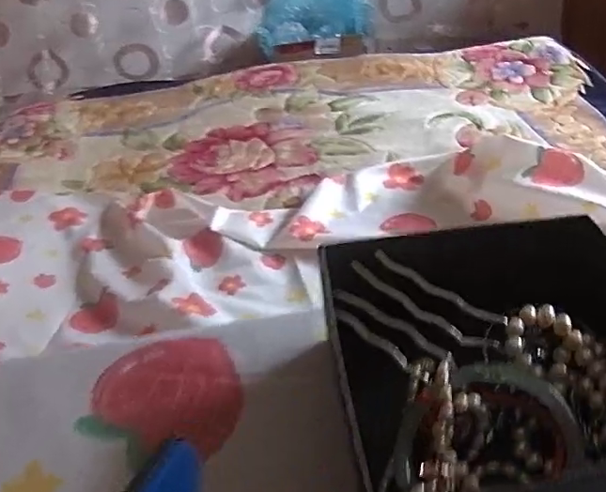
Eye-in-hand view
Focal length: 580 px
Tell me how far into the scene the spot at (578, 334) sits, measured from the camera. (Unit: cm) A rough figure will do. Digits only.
21

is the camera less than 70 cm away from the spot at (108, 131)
no

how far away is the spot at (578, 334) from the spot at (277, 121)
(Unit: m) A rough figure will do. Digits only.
0.99

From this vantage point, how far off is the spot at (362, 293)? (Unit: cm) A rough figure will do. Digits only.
25

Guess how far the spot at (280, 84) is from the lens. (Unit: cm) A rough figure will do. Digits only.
127

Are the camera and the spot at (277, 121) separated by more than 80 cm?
yes

